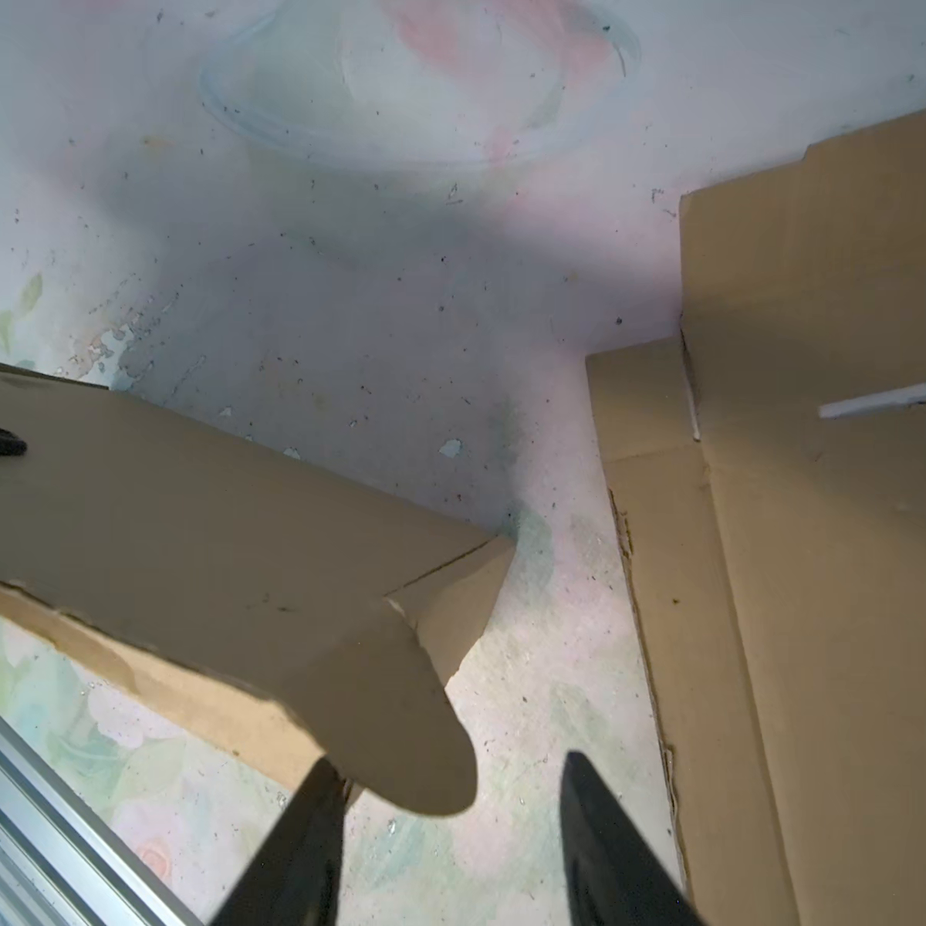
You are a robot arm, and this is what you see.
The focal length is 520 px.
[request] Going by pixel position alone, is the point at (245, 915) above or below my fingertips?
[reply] In the image, the point at (245, 915) is below the fingertips.
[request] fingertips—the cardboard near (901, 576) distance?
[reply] Measured from the fingertips, the cardboard near (901, 576) is 245 mm away.
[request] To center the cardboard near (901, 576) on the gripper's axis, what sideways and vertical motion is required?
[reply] In the gripper frame, pointing the fingers straight at the cardboard near (901, 576) calls for a shift of 205 mm right and 50 mm down.
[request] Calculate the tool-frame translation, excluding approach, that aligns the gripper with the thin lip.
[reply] You point straight at the thin lip after moving 74 mm left and 117 mm up.
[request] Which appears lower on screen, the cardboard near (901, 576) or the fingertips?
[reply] In the shot, the fingertips appear lower than the cardboard near (901, 576).
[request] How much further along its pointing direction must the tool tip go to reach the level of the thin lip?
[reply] Along the gripper's pointing direction, the thin lip lies ahead of the fingertips by 314 mm.
